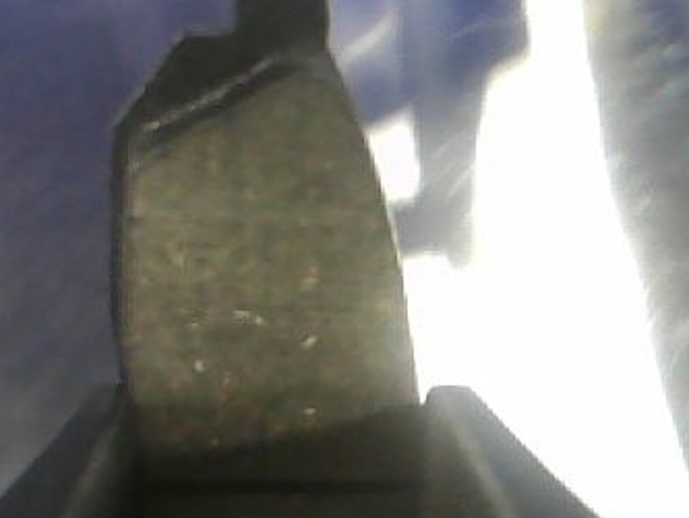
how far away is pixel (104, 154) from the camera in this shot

About 44.6 cm.

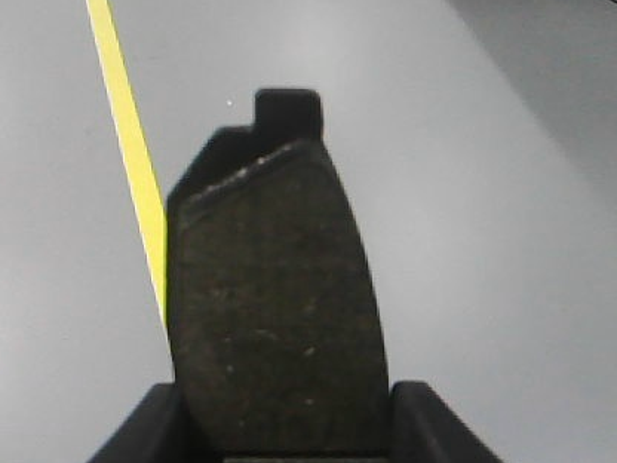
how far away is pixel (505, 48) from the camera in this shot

About 201.9 cm.

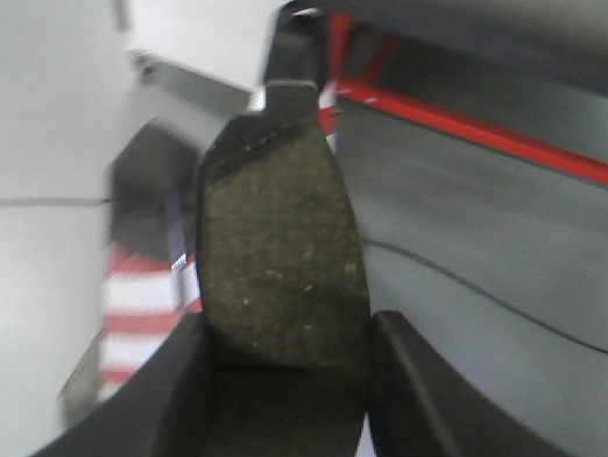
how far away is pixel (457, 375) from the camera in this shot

About 9.0 cm.

